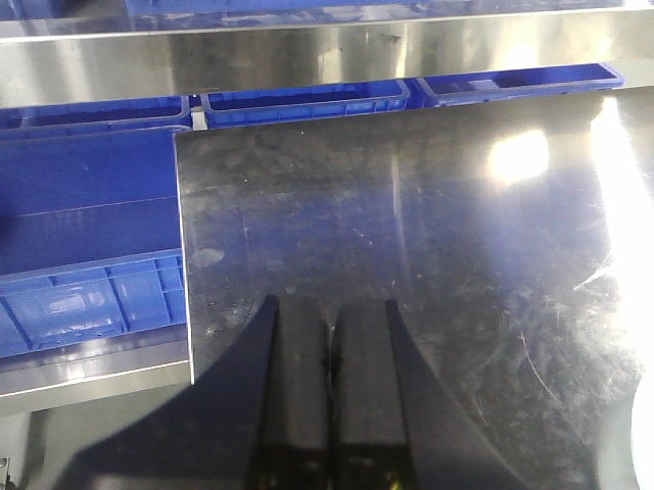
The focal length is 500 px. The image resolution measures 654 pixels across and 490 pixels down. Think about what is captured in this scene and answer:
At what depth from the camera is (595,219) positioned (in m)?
0.446

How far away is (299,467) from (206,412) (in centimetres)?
1.7

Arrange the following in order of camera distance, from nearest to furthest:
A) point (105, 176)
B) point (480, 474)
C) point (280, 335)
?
point (480, 474)
point (280, 335)
point (105, 176)

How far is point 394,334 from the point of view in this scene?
0.102 m

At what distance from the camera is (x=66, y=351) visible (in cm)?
77.2

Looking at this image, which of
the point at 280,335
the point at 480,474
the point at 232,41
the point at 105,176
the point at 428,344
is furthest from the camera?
the point at 105,176

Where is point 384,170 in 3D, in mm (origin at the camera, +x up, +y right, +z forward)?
(50, 68, 478)

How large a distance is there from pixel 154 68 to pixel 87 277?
1.148 ft

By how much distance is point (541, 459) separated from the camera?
0.949 feet

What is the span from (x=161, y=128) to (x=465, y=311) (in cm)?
75.7

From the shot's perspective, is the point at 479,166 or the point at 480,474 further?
the point at 479,166

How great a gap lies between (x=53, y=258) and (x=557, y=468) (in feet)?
2.741

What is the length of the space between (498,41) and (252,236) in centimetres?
31.2

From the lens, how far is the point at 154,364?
73.9 centimetres

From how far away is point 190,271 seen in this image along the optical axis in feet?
1.230

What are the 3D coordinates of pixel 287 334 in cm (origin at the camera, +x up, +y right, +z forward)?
(-2.3, -0.5, 10.4)

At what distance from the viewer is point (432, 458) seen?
6.7cm

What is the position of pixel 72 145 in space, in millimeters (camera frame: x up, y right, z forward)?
(149, -456, 962)

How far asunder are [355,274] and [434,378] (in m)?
0.294

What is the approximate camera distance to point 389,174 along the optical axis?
47.5cm

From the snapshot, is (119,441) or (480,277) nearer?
(119,441)

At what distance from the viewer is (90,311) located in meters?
0.714

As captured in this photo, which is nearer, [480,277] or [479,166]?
[480,277]
